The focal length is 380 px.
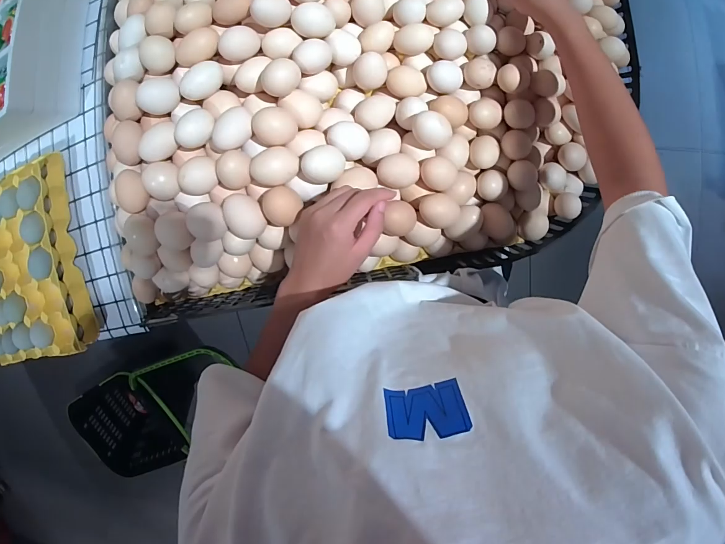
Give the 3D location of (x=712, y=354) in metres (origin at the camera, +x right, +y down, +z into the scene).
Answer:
(0.211, 0.052, 0.155)

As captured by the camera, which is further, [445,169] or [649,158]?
[445,169]

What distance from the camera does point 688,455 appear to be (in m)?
0.123

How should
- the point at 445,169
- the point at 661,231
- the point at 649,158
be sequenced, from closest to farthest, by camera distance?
1. the point at 661,231
2. the point at 649,158
3. the point at 445,169

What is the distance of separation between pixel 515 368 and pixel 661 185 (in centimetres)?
22.4

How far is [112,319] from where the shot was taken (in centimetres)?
51.2

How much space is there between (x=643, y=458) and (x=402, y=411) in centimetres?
15.1

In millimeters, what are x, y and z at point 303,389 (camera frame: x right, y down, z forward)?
(-42, 78, 248)

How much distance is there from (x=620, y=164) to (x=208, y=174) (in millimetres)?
413

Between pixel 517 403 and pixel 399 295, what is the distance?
0.172 metres

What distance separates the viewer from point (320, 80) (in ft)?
1.328

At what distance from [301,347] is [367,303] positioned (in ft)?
0.270

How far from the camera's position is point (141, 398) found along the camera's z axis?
1146mm

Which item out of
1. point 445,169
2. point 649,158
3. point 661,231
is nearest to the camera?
point 661,231

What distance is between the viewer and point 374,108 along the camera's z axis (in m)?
0.430

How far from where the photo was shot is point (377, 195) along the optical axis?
35.6 centimetres

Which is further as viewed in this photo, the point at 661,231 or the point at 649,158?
the point at 649,158

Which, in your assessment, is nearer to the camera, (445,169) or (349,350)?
(349,350)

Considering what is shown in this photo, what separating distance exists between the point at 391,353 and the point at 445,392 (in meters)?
0.065

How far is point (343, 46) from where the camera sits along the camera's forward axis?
1.290 ft

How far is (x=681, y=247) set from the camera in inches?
8.51

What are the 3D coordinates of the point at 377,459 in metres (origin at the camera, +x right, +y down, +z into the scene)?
(0.004, 0.106, 0.198)

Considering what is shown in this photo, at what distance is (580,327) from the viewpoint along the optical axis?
22.7cm
